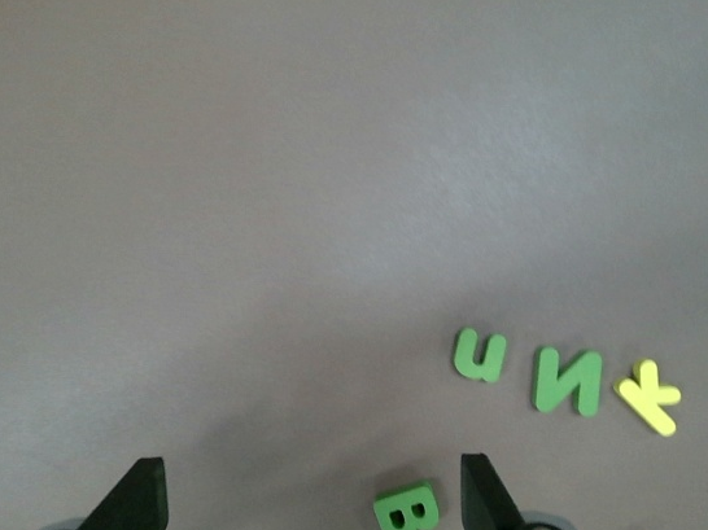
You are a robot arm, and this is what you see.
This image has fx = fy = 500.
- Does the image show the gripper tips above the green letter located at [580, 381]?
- No.
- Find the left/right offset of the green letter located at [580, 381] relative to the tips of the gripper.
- Close to 11 cm to the right.
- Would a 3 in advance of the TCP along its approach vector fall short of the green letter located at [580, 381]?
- No
